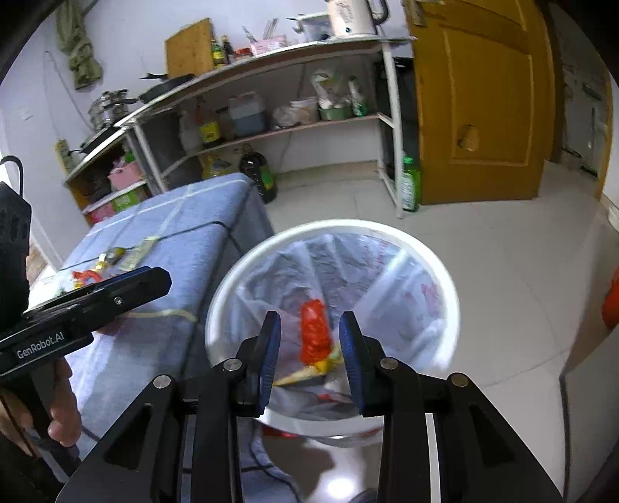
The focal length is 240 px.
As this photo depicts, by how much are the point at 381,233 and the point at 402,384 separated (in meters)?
0.224

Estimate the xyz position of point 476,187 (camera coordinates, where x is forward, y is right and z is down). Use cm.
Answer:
(87.0, 78.5, -33.7)

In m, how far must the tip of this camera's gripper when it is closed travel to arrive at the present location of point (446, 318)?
0.125

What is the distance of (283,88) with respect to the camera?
3.158ft

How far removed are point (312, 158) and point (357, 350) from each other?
4.213 feet

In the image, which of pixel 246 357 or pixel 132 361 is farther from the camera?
pixel 132 361

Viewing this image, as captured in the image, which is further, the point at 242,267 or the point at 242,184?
the point at 242,184

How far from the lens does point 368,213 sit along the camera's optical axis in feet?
3.323

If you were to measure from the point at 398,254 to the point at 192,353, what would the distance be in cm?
24.1

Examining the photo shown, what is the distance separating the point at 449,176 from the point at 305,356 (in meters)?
0.960

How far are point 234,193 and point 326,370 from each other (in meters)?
0.322

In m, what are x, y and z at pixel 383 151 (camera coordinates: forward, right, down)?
(1.067, 0.378, -0.548)

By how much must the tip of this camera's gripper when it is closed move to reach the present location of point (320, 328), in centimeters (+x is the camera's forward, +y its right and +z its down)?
(19.8, 1.6, 5.9)

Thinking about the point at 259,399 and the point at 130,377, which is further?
the point at 130,377

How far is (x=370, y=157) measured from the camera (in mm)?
1198

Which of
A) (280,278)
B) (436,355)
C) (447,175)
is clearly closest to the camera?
(436,355)

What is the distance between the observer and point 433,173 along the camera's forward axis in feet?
2.829

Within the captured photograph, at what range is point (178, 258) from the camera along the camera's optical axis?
282mm

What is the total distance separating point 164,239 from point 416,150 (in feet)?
3.133

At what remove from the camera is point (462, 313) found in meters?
0.572

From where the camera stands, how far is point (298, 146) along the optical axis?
1.173 m

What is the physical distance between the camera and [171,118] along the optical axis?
3.047 feet

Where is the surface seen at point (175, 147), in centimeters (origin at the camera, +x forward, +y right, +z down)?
(98.1, -67.5, -57.6)

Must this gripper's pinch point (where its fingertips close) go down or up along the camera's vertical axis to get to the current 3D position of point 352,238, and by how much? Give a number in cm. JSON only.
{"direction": "up", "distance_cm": 6.4}

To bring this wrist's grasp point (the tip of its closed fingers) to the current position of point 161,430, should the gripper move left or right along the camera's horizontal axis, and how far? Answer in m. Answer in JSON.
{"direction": "left", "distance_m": 0.042}

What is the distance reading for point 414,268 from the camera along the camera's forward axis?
0.791 ft

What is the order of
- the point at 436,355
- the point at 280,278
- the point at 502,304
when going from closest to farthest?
the point at 436,355 < the point at 280,278 < the point at 502,304
